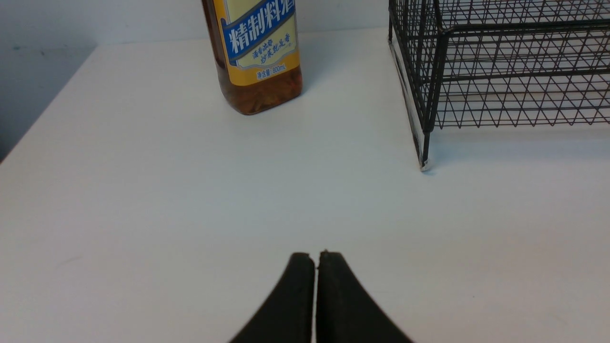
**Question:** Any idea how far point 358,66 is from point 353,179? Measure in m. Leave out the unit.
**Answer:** 0.194

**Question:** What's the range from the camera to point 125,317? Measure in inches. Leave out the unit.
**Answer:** 10.5

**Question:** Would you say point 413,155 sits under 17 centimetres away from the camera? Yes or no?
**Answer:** no

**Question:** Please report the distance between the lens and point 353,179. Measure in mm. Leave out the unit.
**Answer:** 351

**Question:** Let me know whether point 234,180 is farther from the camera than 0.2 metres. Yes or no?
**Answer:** yes

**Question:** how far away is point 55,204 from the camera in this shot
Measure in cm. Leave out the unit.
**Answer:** 34.7

